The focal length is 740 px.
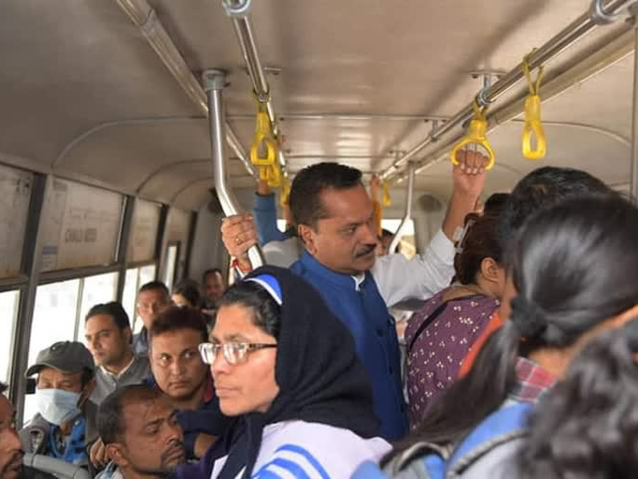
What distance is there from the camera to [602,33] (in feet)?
7.89

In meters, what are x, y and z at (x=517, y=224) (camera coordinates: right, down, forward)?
(0.39, -0.03, 1.45)

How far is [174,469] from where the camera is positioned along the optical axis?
225cm

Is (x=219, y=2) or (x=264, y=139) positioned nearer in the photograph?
(x=219, y=2)

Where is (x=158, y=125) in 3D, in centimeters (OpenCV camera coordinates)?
(-92, -65, 429)

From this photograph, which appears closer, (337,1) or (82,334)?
(337,1)

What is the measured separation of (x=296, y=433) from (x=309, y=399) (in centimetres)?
7

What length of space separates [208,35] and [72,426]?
1719 mm

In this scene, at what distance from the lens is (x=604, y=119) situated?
3873 millimetres

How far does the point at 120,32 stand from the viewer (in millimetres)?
2460

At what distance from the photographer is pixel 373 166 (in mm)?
6335

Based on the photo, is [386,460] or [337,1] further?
[337,1]

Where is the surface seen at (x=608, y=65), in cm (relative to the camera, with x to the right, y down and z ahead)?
(96, -58, 246)

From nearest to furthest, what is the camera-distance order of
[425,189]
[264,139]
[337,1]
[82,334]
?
[337,1] < [264,139] < [82,334] < [425,189]

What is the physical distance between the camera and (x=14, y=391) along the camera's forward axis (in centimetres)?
399

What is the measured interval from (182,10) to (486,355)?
1.63 m

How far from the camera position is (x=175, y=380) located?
2.84m

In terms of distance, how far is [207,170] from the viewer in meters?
6.60

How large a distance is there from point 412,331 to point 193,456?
797 mm

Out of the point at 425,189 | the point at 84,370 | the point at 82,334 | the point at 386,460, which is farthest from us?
the point at 425,189

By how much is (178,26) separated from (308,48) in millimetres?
486

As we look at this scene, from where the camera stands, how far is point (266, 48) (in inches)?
104

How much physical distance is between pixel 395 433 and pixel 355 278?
49cm
